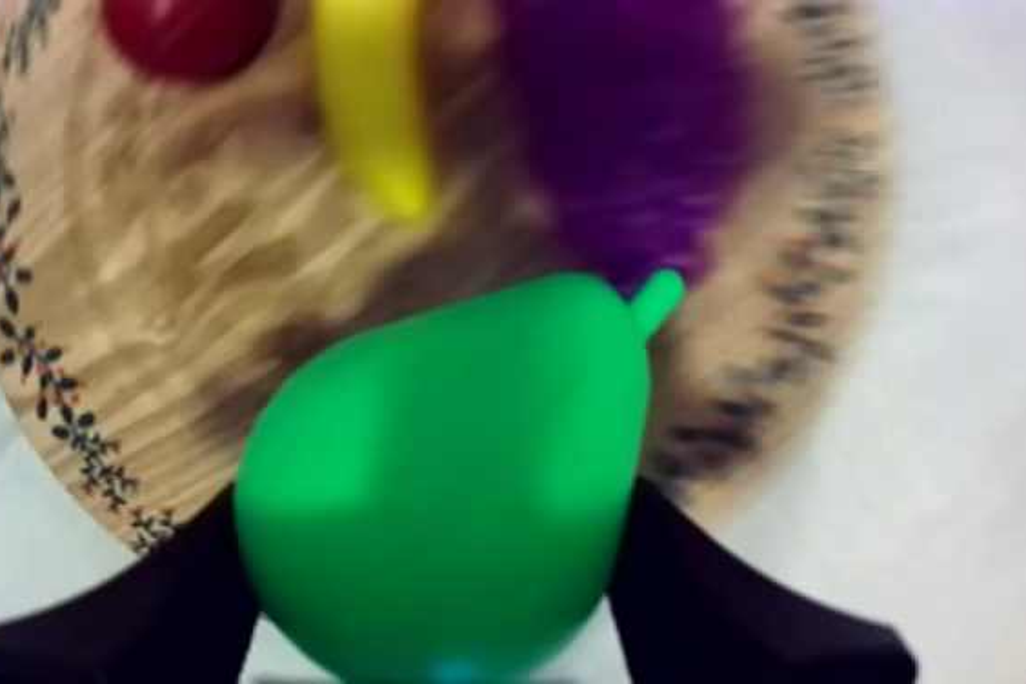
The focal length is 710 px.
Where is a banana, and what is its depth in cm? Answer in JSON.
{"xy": [368, 44], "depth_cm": 16.2}
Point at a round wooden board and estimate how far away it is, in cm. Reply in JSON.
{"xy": [181, 253], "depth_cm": 20.3}
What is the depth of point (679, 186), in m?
0.19
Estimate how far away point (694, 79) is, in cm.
18.4
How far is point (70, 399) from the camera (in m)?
0.20
